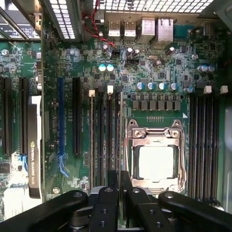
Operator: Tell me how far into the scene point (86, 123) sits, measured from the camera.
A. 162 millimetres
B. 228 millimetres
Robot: B.
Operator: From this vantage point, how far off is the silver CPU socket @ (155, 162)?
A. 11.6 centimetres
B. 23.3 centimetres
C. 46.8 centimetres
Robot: B.
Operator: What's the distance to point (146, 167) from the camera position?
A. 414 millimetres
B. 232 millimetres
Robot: B.
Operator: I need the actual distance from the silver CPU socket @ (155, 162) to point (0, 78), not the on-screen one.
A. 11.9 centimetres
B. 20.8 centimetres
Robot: B.
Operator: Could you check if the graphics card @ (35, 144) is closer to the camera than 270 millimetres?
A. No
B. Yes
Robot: B.
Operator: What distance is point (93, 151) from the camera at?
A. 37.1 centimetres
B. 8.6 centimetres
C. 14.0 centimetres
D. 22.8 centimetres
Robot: D.
